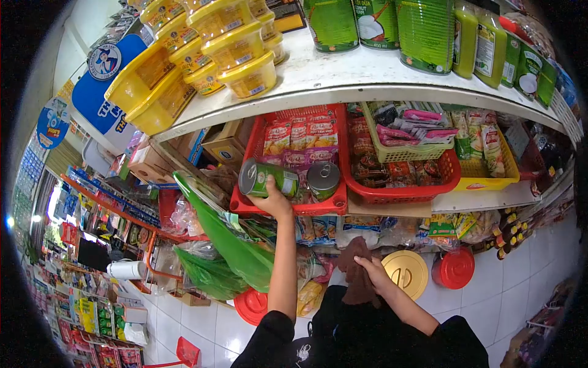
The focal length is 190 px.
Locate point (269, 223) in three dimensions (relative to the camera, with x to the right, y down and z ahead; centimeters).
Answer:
(-8.2, 10.0, 48.7)

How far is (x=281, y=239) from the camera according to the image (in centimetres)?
38.2

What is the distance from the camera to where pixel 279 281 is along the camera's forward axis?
0.350m

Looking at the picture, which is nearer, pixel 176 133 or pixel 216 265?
pixel 176 133

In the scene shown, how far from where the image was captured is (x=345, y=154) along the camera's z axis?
0.450 meters

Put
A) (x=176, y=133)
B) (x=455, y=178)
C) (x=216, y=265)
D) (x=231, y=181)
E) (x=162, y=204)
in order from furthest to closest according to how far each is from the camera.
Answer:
1. (x=162, y=204)
2. (x=216, y=265)
3. (x=231, y=181)
4. (x=455, y=178)
5. (x=176, y=133)

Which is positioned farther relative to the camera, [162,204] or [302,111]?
[162,204]

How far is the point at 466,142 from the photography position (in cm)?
41.2

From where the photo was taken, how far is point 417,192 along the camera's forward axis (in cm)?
39.3

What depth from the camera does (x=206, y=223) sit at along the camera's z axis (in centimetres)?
47.0

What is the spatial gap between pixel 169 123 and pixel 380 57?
1.121 feet

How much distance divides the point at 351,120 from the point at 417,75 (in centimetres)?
40.6

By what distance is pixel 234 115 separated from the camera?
22.6 centimetres

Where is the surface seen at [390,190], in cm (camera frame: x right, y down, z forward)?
(20.8, 1.3, 40.5)

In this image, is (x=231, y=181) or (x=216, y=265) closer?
(x=231, y=181)

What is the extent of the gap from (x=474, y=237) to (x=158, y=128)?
1.170m

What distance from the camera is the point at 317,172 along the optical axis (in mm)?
427

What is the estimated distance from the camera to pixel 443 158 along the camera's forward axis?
15.73 inches

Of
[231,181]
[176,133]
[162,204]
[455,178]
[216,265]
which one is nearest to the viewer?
[176,133]

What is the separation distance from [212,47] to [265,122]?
0.575 m

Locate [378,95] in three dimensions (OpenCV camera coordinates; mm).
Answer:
(83, -95, 174)

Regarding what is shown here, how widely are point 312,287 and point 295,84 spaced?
3.646 feet

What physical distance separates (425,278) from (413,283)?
74 mm
